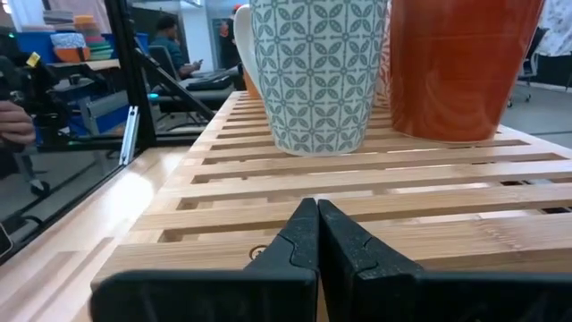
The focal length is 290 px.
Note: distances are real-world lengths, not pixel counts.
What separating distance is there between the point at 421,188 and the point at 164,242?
0.427 feet

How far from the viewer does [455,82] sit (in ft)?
0.62

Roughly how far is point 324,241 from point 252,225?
0.05 meters

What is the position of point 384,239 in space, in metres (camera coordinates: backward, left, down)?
(-0.109, -0.036, 0.029)

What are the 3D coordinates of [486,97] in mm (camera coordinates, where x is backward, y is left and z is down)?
(-194, -133, -43)

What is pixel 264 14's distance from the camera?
0.510 ft

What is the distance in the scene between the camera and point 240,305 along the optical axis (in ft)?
0.11

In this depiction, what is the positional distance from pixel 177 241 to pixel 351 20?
138 mm

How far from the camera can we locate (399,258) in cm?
6.3

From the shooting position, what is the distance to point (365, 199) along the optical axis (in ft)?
0.47

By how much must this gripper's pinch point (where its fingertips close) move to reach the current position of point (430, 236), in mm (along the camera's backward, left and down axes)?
(-2, -44, 10)

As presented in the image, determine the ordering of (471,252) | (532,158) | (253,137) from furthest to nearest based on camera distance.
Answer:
(253,137) → (532,158) → (471,252)

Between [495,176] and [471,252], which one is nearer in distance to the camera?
[471,252]

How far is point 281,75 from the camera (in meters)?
0.17

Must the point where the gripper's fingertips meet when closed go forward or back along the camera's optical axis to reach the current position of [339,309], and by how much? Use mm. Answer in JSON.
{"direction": "back", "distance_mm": 36}

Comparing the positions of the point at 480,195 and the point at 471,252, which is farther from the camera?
the point at 480,195

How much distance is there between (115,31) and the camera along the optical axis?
614mm

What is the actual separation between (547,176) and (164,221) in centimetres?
20.4

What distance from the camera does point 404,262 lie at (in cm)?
6.2

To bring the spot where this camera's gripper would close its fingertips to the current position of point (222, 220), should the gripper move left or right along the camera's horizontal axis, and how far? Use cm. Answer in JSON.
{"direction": "left", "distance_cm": 4.0}

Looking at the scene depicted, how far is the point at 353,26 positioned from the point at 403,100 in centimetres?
9.0

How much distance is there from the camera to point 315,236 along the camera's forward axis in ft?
0.24

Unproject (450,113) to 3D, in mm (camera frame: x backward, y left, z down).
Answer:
(-202, -113, -34)

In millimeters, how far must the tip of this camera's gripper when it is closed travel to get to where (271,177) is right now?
69

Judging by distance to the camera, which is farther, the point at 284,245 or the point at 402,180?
the point at 402,180

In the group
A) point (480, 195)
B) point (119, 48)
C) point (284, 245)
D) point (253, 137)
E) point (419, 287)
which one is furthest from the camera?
point (119, 48)

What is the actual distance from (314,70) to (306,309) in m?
0.15
